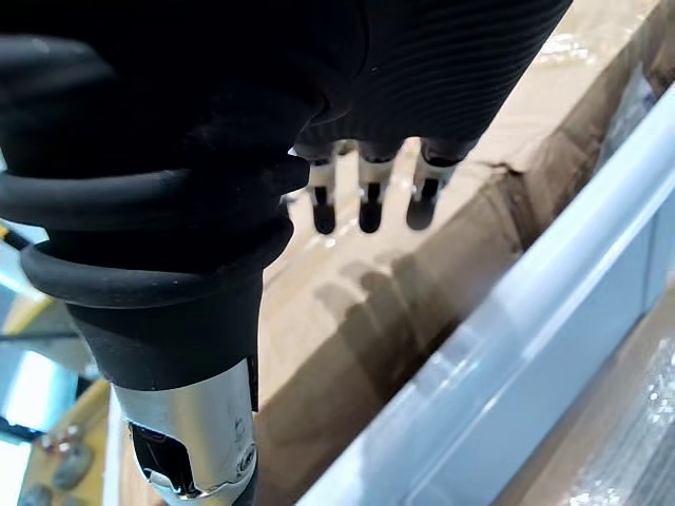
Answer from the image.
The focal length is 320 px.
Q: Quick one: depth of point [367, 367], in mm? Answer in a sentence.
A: Point [367, 367] lies at roughly 211 mm from the camera.
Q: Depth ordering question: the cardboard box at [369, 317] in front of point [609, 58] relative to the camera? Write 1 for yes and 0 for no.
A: 1
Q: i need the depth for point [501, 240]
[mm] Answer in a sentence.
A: The camera is separated from point [501, 240] by 233 mm.
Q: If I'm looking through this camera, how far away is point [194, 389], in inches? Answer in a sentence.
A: The camera is separated from point [194, 389] by 2.7 in.
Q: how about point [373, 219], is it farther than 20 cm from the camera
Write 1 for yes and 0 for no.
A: 0
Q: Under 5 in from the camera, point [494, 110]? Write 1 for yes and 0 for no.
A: 1
